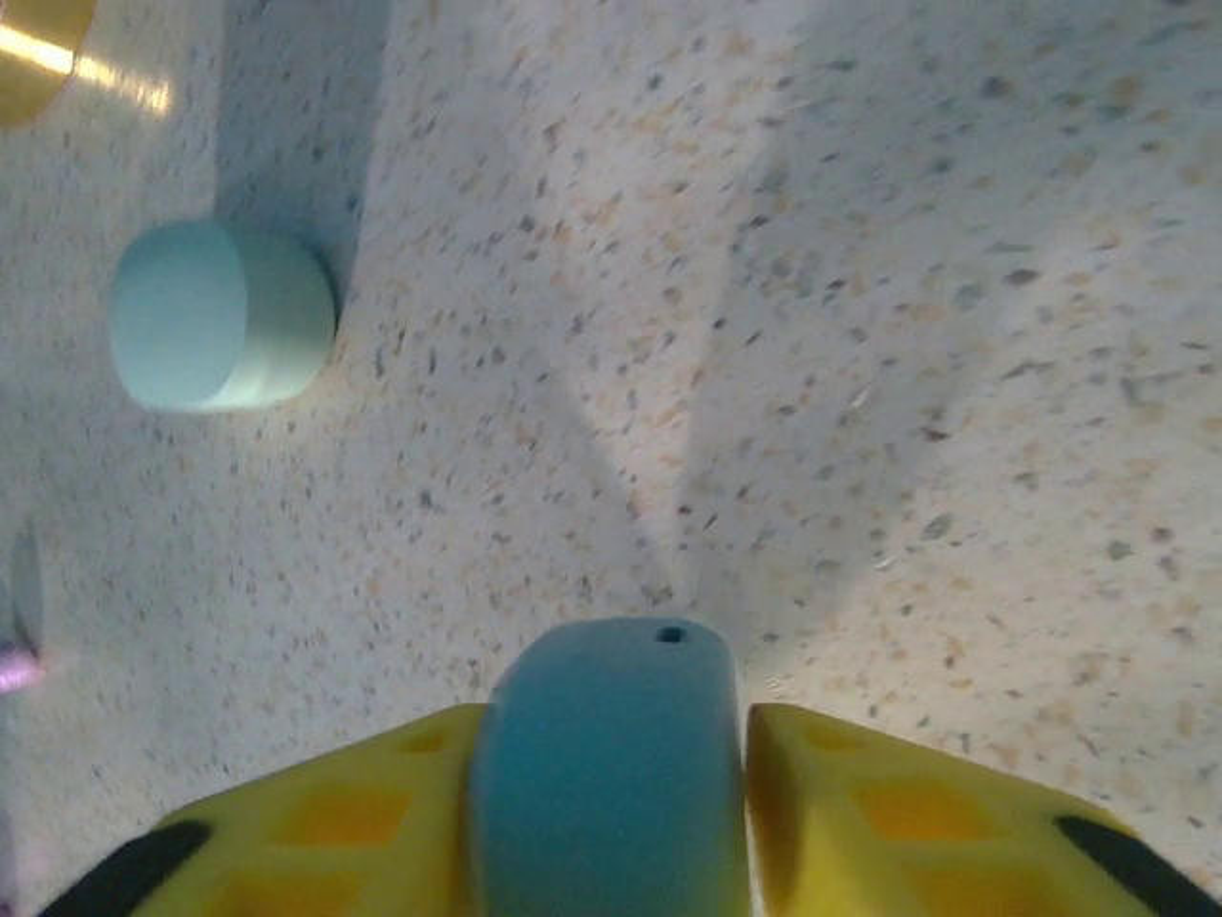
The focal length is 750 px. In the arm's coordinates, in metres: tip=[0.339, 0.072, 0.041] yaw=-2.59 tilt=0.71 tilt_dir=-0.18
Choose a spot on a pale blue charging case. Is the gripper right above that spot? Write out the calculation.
Pale blue charging case: at (608, 765)
Where the gripper would land: (731, 678)
Gap right in the picture: about 0.011 m (as if seen from straight overhead; perspective puts the point's pixel left of the landing spot)
Gap up in the picture: about 0.007 m (as if seen from straight overhead; perspective puts the point's pixel below the landing spot)
Picture right, in the arm's axes = (cos(yaw), sin(yaw)) = (cos(-2.59), sin(-2.59)) = (-0.852, -0.524)
Picture up, in the arm's axes = (-sin(yaw), cos(yaw)) = (0.524, -0.852)
Move = gap right * picture right + gap up * picture up = 0.011 * (-0.852, -0.524) + 0.007 * (0.524, -0.852) = (-0.006, -0.012) m
New position = tip + move = (0.339, 0.072) + (-0.006, -0.012) = (0.333, 0.060) m
Length of the move = sqrt((-0.006)^2 + (-0.012)^2) = 0.013 m
Lined up (within 0.02 m)? 0.013 < 0.02, so yes
